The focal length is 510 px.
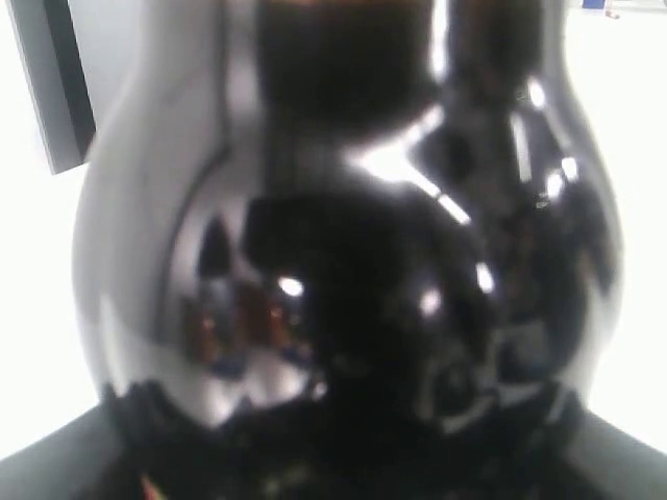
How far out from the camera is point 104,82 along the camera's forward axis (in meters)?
0.921

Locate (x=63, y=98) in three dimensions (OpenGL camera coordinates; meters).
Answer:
(-0.486, 0.233, -0.937)

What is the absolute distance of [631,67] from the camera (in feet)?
3.249

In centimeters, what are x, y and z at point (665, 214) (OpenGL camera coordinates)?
(29.5, 1.1, -45.8)

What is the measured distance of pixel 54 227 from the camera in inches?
17.32

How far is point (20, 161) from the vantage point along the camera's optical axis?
88.5 cm

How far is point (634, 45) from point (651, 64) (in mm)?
235

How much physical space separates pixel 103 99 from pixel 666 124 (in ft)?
2.929

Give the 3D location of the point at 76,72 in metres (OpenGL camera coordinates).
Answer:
(-0.448, 0.272, -0.910)

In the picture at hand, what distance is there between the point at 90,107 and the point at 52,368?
0.777 metres

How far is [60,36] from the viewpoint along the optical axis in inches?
34.65

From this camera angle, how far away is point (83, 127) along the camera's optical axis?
0.959 meters

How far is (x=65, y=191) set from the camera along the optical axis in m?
0.506

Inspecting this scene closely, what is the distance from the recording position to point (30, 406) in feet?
0.844

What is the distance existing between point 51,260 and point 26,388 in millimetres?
143

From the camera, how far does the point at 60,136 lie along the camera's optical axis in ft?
3.126
